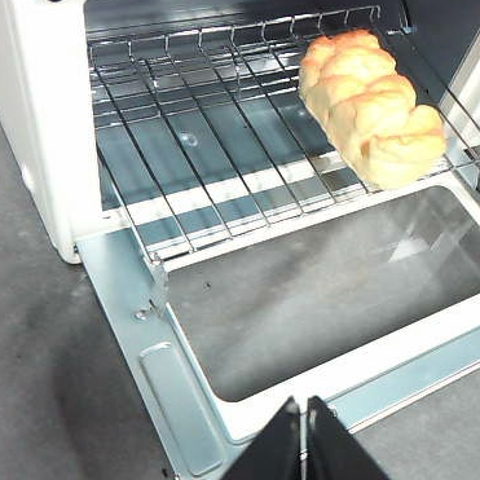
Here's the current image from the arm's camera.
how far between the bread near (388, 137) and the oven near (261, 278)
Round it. 5 inches
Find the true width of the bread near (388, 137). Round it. 2 inches
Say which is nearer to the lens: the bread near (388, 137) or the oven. The bread
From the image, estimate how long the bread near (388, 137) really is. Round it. 4 inches
